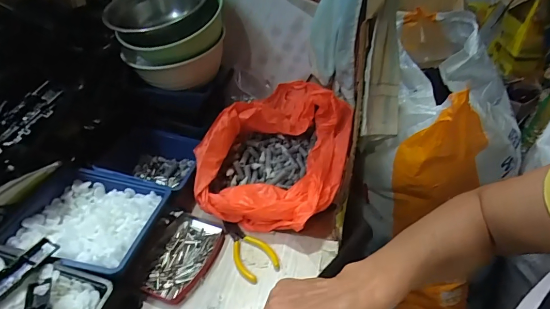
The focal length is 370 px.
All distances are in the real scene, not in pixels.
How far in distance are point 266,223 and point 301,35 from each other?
307 mm

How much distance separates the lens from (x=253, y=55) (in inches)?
25.57

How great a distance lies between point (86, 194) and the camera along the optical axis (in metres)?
0.51

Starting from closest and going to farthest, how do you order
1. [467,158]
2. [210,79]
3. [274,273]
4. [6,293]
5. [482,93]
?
[6,293]
[274,273]
[467,158]
[210,79]
[482,93]

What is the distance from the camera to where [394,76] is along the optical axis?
1.801 ft

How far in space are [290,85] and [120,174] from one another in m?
0.31

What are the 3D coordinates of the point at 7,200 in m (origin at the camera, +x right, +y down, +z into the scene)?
(-0.325, 0.056, 0.448)

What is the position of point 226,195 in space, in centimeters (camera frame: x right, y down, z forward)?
(-6.7, 5.6, 50.8)

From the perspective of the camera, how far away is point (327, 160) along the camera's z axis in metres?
0.52

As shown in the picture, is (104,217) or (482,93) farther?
(482,93)

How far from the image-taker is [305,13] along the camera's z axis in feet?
1.88

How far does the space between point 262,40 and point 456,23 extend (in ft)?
1.30

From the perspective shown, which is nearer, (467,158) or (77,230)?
(77,230)

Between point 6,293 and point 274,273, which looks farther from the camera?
point 274,273

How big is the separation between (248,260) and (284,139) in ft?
0.70

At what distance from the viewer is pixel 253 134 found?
60.1cm

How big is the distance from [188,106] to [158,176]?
0.408 feet

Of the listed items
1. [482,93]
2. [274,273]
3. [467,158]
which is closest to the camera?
[274,273]

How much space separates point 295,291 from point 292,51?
44.2 centimetres

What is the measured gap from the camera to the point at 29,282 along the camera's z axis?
14.89 inches

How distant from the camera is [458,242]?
340 millimetres

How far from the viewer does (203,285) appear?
448 mm

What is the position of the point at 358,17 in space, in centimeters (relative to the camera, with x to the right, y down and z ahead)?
(11.5, -19.0, 51.0)
